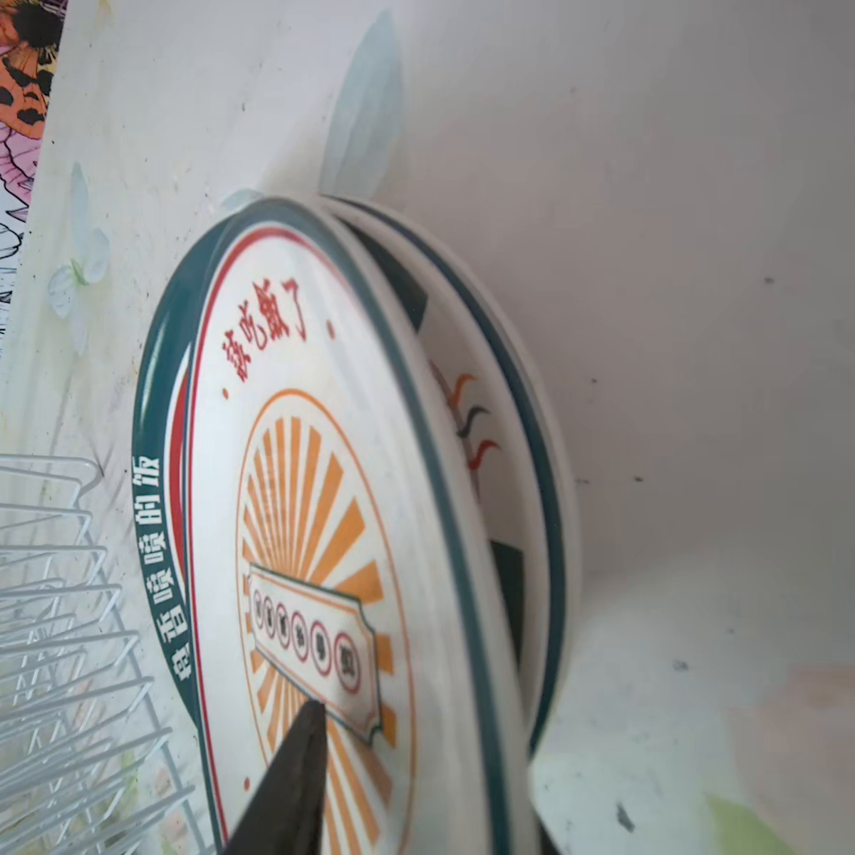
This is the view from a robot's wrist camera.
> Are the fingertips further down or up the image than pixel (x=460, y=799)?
up
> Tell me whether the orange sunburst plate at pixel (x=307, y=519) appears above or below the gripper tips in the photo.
above
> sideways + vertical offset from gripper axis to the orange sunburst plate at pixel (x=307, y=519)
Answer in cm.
left: 1.7 / up: 2.4
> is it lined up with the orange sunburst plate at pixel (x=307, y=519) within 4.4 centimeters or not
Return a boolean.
true
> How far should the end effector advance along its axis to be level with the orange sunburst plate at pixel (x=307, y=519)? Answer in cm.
3.3
